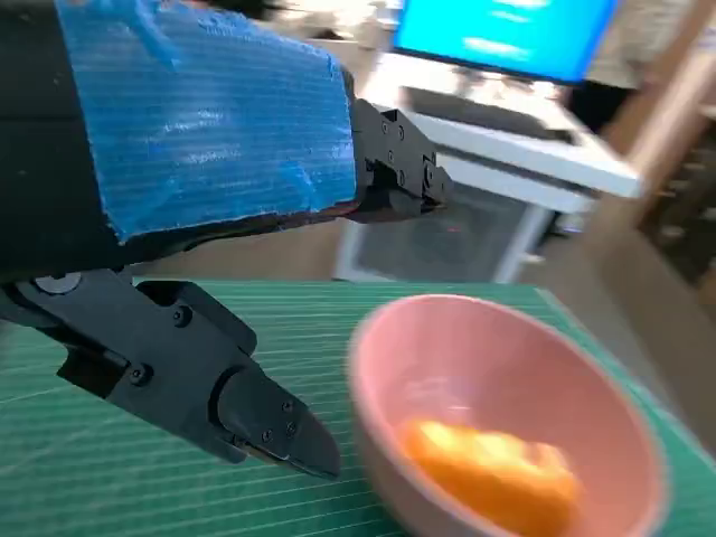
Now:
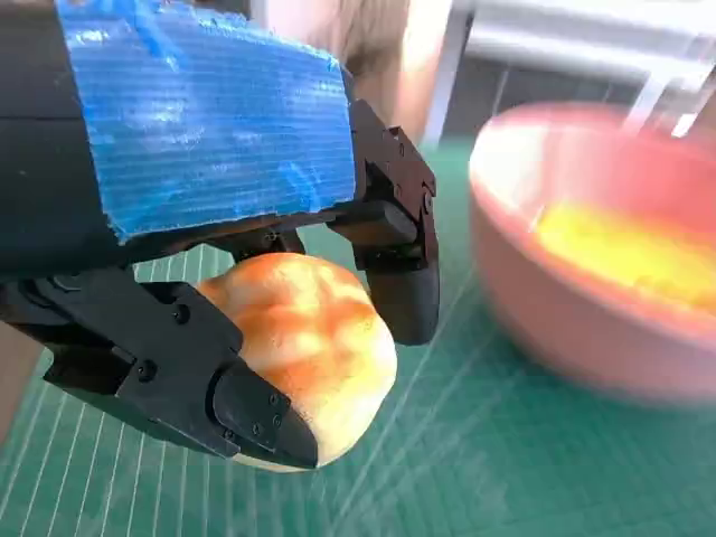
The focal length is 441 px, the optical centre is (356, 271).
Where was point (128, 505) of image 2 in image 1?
out of view
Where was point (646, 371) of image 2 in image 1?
out of view
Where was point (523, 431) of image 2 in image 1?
out of view
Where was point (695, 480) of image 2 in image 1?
out of view
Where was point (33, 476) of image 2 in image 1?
out of view
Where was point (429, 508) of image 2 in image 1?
out of view
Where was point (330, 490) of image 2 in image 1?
out of view
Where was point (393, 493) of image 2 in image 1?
out of view
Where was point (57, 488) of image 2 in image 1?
out of view
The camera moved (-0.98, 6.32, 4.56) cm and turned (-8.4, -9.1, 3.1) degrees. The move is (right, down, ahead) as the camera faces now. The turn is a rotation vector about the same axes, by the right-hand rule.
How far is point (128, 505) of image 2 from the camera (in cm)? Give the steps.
In image 1: out of view, so can't triangulate
Estimated depth ≈ 17.7 cm
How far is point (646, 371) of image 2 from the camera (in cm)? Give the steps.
In image 1: out of view, so can't triangulate
Estimated depth ≈ 16.6 cm
